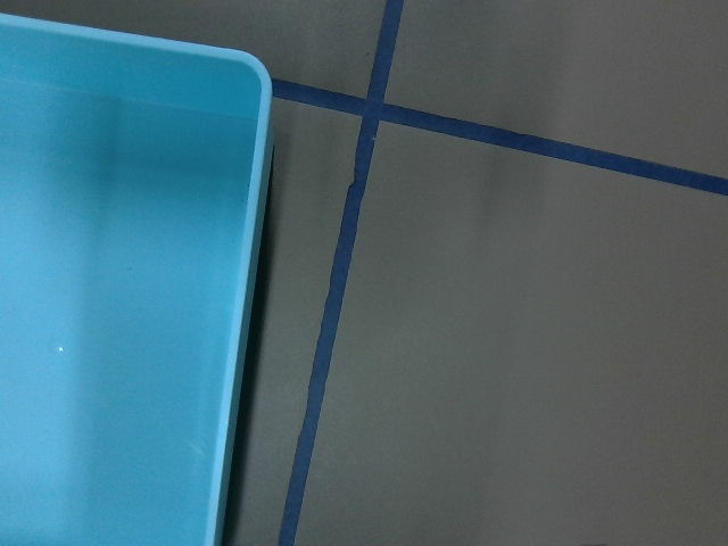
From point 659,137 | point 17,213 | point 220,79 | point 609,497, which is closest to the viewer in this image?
point 220,79

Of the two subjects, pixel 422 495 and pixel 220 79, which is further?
pixel 422 495

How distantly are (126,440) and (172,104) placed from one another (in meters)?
0.21

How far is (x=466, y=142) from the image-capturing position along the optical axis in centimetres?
32.2

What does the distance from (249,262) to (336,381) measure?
0.399 feet

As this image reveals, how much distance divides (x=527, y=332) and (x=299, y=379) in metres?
0.15

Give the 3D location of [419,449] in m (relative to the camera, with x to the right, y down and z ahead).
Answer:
(0.035, 0.116, 0.340)

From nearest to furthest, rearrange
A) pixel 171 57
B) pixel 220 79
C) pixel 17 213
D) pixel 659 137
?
pixel 171 57 → pixel 220 79 → pixel 17 213 → pixel 659 137

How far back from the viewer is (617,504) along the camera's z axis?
0.35m

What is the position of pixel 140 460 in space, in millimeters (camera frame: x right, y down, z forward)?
(-140, 118, 328)

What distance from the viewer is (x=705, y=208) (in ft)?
1.10

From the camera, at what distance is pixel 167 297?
12.56 inches

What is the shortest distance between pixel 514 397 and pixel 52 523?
0.995ft

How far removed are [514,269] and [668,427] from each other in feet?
0.50

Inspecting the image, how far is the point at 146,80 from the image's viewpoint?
262 millimetres

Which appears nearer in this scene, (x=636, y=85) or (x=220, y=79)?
(x=220, y=79)

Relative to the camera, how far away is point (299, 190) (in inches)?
12.53

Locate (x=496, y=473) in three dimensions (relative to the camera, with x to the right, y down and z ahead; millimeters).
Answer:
(86, 133, 345)

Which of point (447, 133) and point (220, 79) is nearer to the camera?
point (220, 79)

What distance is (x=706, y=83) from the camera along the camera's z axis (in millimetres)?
328

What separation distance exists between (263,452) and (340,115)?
215mm

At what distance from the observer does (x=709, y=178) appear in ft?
1.09

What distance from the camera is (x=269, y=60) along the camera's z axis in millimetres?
310
